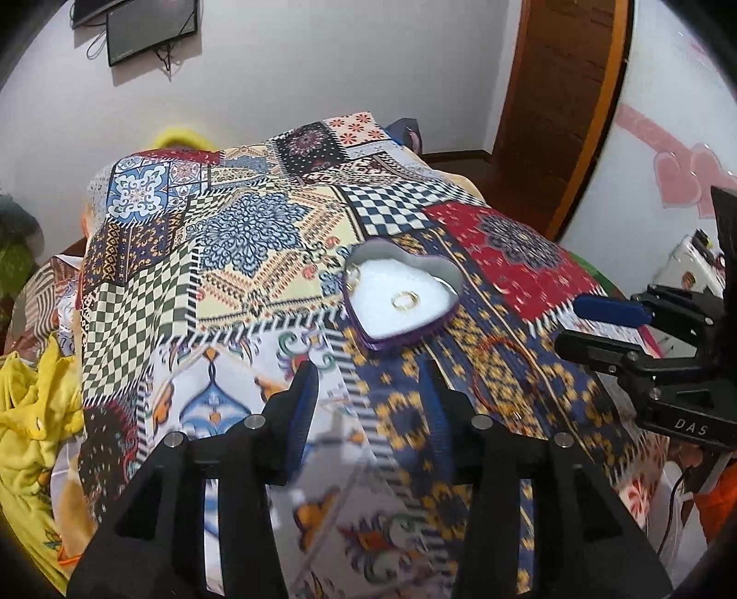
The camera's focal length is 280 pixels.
Query: I want to know how far the wooden door at 562,92 is from the purple heart-shaped box at 396,340. Give it in centimetres. Digits only.
Result: 195.5
Query: Which one is closer up, the wooden door at 562,92 or the purple heart-shaped box at 396,340?
Result: purple heart-shaped box
Query: Does the purple heart-shaped box at 396,340 fit in 20 centimeters of space side to side? (Y/N)
Result: Y.
